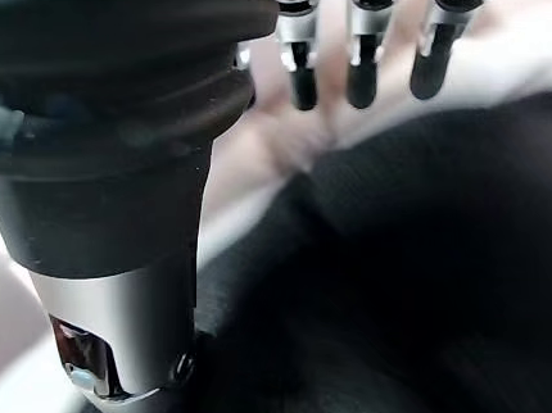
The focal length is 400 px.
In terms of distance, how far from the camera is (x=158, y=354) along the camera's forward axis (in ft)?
0.220

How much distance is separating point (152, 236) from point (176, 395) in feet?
0.100

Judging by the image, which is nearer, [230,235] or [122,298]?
[122,298]

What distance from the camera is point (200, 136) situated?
0.210ft

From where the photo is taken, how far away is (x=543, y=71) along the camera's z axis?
166 millimetres

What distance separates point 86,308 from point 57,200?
0.018 metres

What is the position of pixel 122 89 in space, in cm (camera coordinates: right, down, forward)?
(-1.9, -1.5, 5.2)

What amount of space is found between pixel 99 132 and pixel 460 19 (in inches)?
4.71

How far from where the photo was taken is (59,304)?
2.73 inches

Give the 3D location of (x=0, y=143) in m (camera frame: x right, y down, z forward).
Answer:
(-0.035, -0.008, 0.055)

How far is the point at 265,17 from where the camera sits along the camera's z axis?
67 mm

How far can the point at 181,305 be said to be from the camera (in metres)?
0.067

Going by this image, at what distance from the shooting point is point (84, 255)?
2.55 inches

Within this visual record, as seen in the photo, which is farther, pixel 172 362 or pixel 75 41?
pixel 172 362

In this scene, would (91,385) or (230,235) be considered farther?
(230,235)

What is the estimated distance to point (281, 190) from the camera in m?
0.118

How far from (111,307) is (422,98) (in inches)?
4.55
